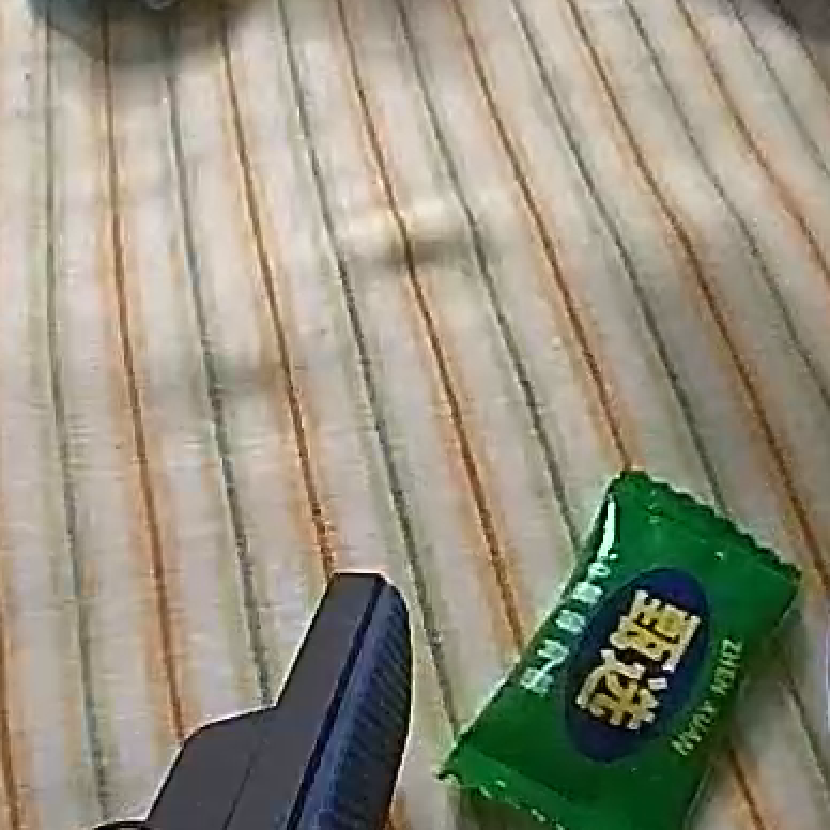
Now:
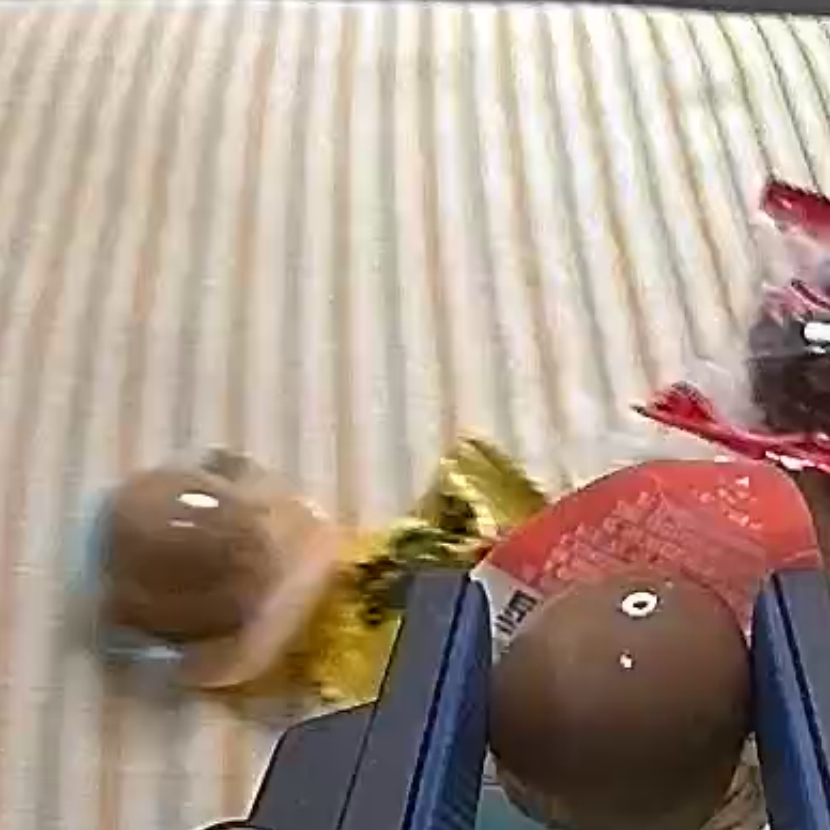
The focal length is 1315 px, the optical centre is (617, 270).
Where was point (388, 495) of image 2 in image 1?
out of view
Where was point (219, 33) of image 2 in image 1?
out of view
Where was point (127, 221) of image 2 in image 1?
out of view
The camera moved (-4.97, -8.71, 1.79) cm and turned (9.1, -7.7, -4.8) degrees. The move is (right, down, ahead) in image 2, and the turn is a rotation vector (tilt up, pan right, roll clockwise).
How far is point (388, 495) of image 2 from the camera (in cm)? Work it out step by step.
Same point in image 1: out of view, so can't triangulate
Estimated depth ≈ 21.5 cm
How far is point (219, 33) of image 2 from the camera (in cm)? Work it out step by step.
Same point in image 1: out of view, so can't triangulate
Estimated depth ≈ 30.0 cm
